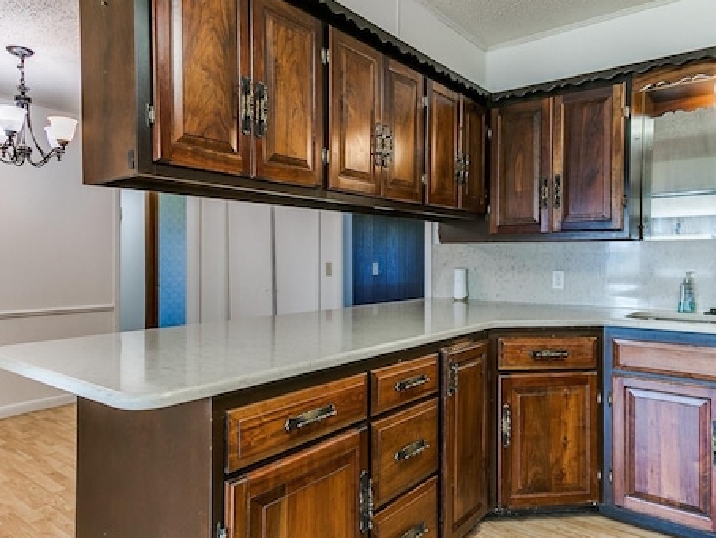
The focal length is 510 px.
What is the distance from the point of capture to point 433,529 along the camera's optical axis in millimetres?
1900

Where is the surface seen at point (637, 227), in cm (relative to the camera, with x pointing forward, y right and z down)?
(238, 137, -20)

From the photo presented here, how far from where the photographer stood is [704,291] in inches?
95.1

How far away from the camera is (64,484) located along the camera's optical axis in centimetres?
287

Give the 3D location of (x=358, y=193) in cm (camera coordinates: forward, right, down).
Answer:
(216, 1, -32)

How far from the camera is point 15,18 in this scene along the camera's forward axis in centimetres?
291

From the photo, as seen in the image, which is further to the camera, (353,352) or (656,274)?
(656,274)

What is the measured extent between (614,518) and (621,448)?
1.11ft

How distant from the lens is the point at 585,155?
8.16 feet

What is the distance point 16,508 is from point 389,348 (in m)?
2.21

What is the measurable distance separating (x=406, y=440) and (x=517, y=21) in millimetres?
2451

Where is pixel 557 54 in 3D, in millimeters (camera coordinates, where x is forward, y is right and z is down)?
(2993, 1209, -1294)

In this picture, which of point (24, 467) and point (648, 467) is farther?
point (24, 467)

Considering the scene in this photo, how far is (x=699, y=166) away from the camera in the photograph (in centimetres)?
243

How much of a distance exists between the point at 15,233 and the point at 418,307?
3.31 metres

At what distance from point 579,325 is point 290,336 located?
1305mm

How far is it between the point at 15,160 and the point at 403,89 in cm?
264

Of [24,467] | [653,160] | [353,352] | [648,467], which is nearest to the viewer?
[353,352]

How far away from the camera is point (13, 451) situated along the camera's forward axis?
3389mm

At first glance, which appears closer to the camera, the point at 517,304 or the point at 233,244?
the point at 517,304

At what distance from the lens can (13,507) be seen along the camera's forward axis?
2.63 metres

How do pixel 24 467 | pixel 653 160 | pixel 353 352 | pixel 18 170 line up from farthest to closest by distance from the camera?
pixel 18 170 > pixel 24 467 > pixel 653 160 > pixel 353 352

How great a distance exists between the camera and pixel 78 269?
450 centimetres
